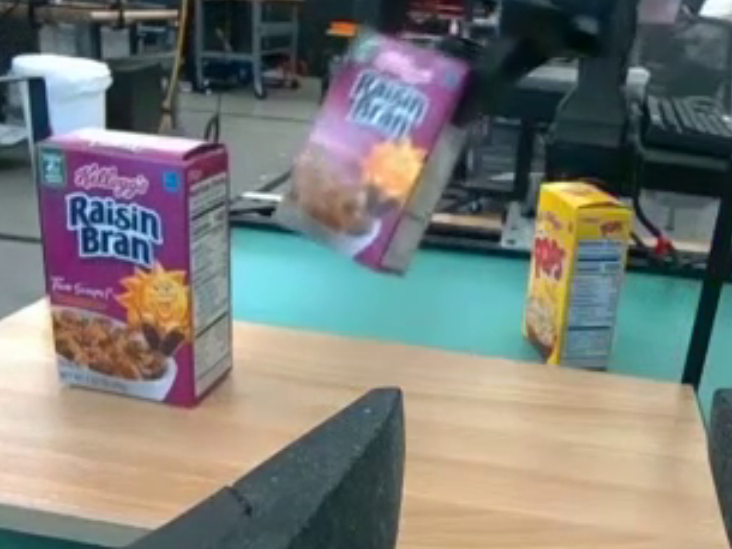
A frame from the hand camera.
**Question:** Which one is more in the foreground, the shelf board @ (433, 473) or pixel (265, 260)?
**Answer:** The shelf board @ (433, 473)

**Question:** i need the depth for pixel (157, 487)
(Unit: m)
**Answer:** 0.331 m

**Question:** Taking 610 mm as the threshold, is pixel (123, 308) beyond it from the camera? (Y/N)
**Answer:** N

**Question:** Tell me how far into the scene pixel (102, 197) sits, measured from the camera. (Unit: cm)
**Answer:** 36.2 cm

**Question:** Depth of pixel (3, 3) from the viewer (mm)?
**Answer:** 3413 mm

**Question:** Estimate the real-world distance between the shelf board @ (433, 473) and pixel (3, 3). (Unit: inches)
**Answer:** 142.2 in

